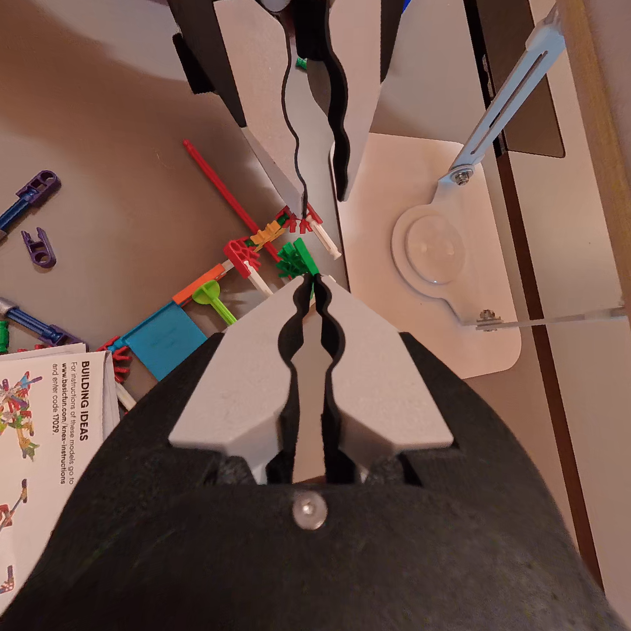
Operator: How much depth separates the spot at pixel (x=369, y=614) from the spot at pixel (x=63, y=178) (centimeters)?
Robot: 14.6 cm
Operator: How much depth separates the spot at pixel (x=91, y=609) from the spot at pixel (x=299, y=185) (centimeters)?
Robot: 11.9 cm
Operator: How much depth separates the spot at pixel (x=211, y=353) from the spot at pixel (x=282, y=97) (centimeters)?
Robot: 4.4 cm
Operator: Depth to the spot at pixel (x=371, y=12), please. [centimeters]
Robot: 12.1 cm
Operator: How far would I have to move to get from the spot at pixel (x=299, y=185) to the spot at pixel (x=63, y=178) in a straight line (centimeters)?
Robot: 15.8 cm
